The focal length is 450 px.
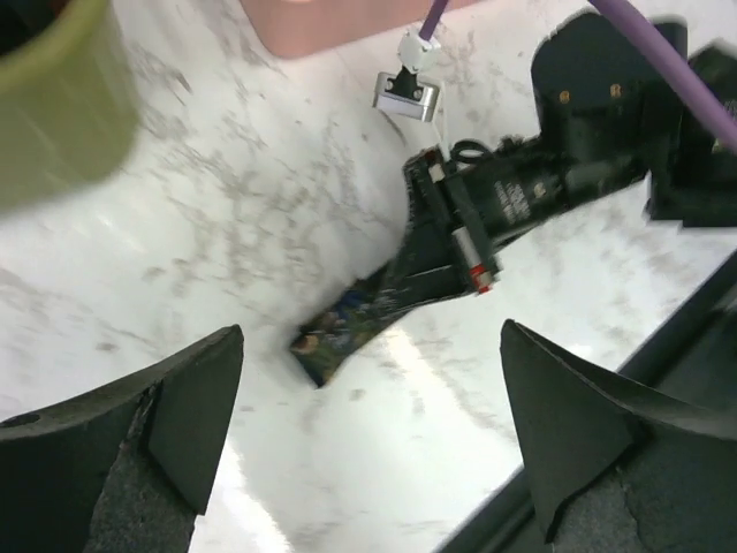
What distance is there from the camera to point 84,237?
334 mm

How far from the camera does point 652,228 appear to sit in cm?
47.1

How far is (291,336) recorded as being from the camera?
360 millimetres

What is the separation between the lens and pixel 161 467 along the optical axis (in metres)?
0.092

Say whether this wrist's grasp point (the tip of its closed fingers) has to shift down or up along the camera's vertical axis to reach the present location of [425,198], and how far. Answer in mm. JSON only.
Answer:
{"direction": "up", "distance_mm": 72}

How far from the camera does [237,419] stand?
0.340 metres

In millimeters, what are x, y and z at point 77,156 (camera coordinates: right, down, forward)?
(-182, -75, 274)

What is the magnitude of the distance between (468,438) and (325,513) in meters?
0.131

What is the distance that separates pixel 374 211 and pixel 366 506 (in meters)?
0.241

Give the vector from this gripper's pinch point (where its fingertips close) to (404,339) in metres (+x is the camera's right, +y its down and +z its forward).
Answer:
(0.026, 0.033, 0.234)

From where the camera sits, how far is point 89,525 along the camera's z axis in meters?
0.070

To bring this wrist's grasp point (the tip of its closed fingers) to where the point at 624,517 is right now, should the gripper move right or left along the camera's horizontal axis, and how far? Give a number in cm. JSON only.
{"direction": "right", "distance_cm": 4.5}

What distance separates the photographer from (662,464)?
6.7 centimetres

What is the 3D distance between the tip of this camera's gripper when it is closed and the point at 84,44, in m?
0.190

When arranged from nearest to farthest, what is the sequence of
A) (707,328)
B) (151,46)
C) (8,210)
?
(8,210), (151,46), (707,328)

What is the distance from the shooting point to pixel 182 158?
0.362 meters

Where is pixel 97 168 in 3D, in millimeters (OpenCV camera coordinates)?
(-191, -75, 308)

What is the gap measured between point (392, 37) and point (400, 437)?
0.365m

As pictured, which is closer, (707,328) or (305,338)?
(305,338)

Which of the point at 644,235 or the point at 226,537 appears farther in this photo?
the point at 644,235

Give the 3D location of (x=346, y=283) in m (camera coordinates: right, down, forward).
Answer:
(-0.024, 0.005, 0.378)

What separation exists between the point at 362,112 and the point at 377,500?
330 millimetres

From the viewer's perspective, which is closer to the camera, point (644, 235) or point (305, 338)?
point (305, 338)

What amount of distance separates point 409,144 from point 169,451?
0.364 meters

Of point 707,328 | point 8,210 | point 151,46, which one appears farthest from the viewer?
point 707,328

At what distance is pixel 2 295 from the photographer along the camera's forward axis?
0.314 m

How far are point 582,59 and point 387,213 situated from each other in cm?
20.9
